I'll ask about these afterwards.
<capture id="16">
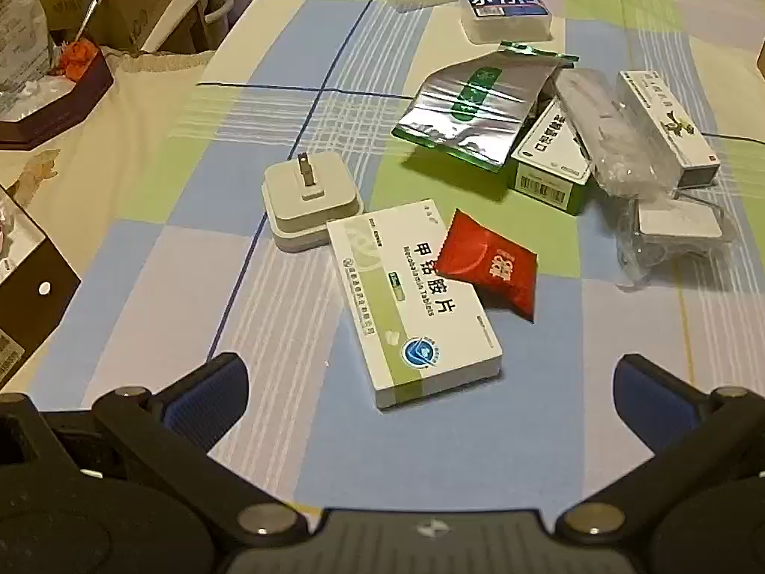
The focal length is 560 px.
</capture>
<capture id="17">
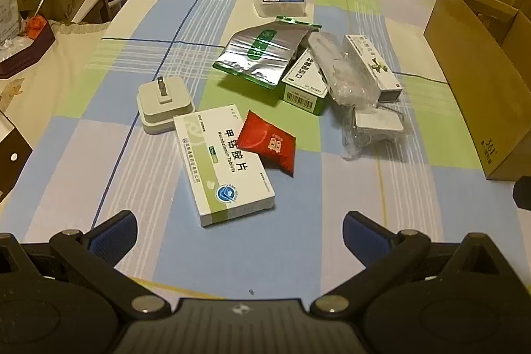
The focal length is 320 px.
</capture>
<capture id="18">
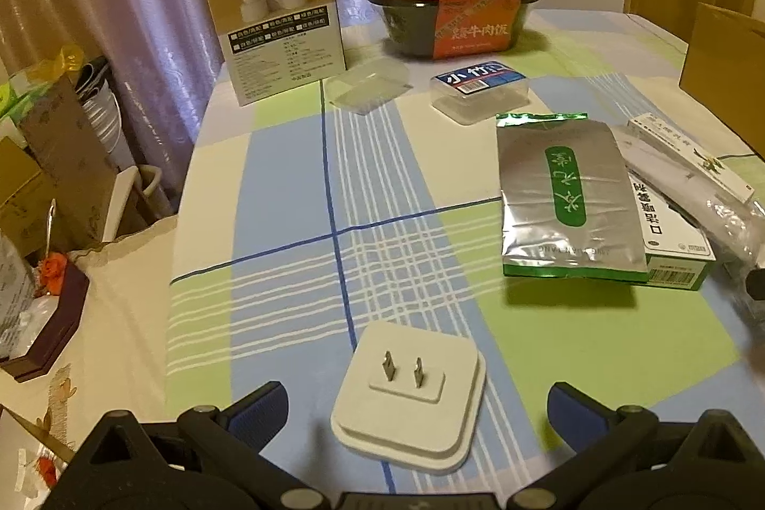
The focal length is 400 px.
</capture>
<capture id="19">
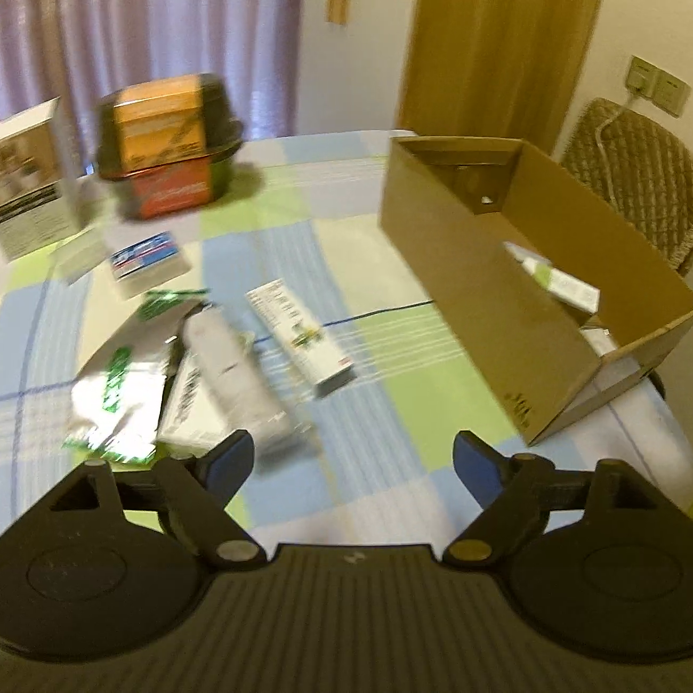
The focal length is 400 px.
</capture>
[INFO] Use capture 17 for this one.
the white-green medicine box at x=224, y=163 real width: 7 centimetres
